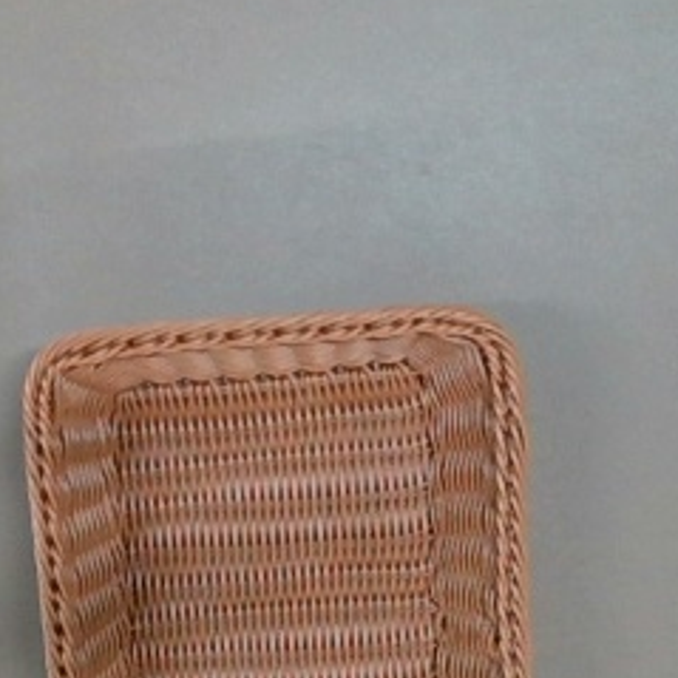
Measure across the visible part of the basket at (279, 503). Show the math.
Real size ≈ 24.1 cm
Edges: (48, 654), (526, 625)
Size in pixels = √((526 - 48)² + (654 - 625)²) = 479 px
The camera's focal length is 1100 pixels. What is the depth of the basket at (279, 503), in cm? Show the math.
Distance from the camera = focal length · real size / size in pixels = 1100 · 24.1 / 479 = 55.3 cm
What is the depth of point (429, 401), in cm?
58.4
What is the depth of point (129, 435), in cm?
59.4
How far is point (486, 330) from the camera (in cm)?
52.5
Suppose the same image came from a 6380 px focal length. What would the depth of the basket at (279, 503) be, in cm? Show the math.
Distance from the camera = focal length · real size / size in pixels = 6380 · 24.1 / 479 = 321.0 cm
